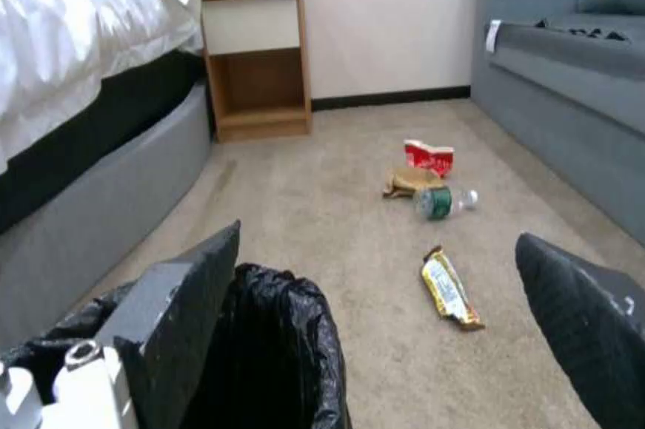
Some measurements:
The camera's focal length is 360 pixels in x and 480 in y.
I need the length of the yellow-gold snack wrapper at (442, 280). Reply in plain English.
Answer:
166 mm or so.
need width of the yellow-gold snack wrapper at (442, 280)
Reply in plain English.
Answer:
65 mm wide.
Roughly how long would you say the bottle is? Reply in plain English.
Answer:
174 mm or so.
Which is closest to the camera between the yellow-gold snack wrapper at (442, 280) and the bottle? Reply in plain English.
Answer:
I'd say the yellow-gold snack wrapper.
